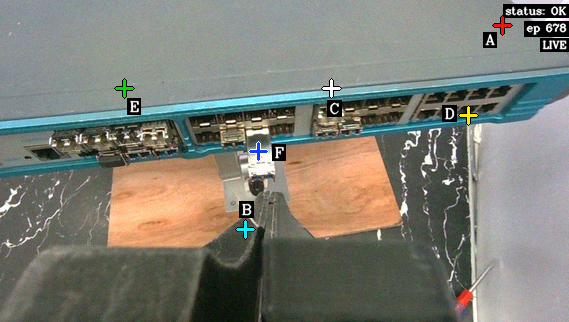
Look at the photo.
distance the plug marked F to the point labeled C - 2.0 inches
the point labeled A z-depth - 7.3 inches
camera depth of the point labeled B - 3.6 inches
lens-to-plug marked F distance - 6.4 inches
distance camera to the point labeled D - 7.6 inches
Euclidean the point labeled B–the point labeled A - 8.3 inches
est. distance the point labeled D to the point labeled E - 8.3 inches
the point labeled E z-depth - 5.9 inches
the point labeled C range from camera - 6.1 inches
